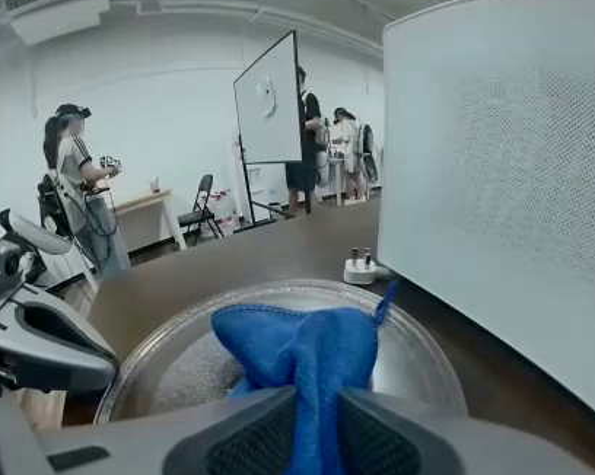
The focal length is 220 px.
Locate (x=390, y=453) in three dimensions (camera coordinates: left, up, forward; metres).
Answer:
(-0.031, -0.073, 0.049)

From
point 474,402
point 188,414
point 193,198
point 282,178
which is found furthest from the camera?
point 282,178

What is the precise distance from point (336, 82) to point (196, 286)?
4.258 m

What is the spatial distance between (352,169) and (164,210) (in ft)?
8.742

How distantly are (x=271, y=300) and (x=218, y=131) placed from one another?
315.8 cm

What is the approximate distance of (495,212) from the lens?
0.384ft

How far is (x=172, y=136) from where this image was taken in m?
2.559

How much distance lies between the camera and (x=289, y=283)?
23.0 centimetres

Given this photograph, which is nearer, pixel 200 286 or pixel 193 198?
pixel 200 286

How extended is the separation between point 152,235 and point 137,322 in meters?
3.020

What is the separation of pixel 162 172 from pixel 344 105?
3.056m

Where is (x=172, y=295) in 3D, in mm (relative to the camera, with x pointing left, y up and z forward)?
(163, -69, 261)

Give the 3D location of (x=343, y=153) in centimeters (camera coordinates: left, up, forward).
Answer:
(-65.3, 124.4, 317.5)

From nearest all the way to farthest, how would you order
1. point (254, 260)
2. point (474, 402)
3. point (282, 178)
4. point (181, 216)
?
point (474, 402), point (254, 260), point (181, 216), point (282, 178)

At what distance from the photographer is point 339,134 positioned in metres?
3.133

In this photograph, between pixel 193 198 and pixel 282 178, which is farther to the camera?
pixel 282 178

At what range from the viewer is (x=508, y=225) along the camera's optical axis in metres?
0.110

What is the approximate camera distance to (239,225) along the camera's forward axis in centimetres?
301.5

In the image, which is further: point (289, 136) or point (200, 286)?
point (289, 136)

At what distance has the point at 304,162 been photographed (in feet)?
5.016

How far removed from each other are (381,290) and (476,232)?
11.4 centimetres

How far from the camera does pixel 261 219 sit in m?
3.121

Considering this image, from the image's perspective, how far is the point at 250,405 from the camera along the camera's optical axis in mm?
71
